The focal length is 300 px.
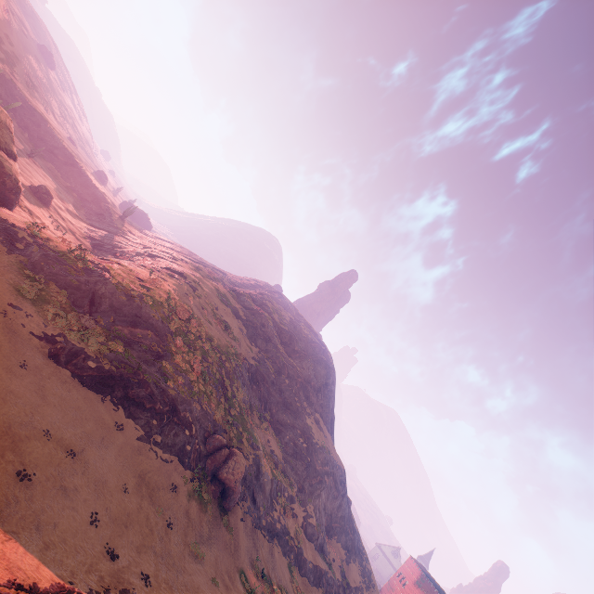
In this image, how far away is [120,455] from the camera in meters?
17.4

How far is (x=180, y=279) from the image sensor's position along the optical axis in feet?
125

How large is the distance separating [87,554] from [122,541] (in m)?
2.43

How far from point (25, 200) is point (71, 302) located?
2051 centimetres

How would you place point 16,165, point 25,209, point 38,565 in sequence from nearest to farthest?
point 38,565 → point 16,165 → point 25,209

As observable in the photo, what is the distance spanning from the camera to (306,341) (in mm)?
65750

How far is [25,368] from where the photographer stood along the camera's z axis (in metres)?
15.1

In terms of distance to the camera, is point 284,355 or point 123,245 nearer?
point 123,245

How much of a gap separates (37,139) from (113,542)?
230ft

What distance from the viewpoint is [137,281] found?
27516 mm

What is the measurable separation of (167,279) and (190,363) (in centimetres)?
1204

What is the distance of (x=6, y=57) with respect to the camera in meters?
56.3

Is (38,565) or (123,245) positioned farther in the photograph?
(123,245)

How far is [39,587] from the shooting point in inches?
343

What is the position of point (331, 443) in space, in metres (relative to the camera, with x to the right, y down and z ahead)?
(6.19, 25.99, 52.81)

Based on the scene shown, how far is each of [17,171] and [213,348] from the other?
2250 centimetres

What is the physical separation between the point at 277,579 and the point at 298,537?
7.34 metres

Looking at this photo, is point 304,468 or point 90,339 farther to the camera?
point 304,468

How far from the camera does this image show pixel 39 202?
35.7 m

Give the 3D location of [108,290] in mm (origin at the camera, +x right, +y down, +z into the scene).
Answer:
(-14925, -550, 23469)

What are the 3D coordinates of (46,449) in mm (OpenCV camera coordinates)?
(-11087, 6767, 13164)

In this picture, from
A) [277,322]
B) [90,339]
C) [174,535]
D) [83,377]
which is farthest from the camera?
[277,322]

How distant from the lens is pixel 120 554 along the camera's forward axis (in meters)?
12.8
